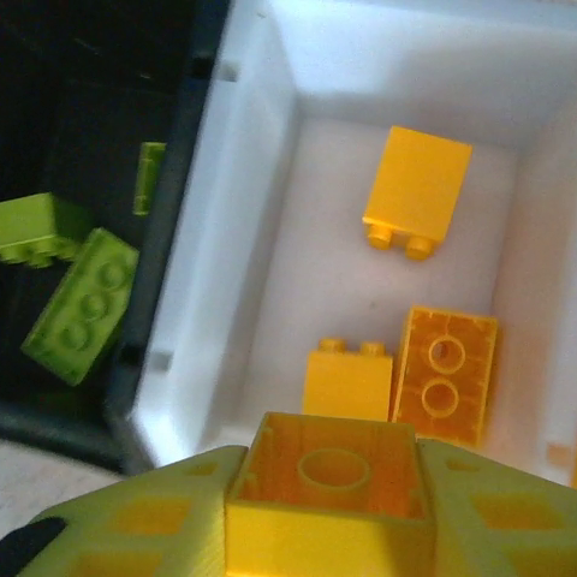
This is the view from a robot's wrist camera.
Question: Jaw opening for the yellow brick near <421, 173>?
Answer: about 3.1 centimeters

Question: From the camera, how far is the yellow brick near <421, 173>?
Answer: about 17.7 centimeters

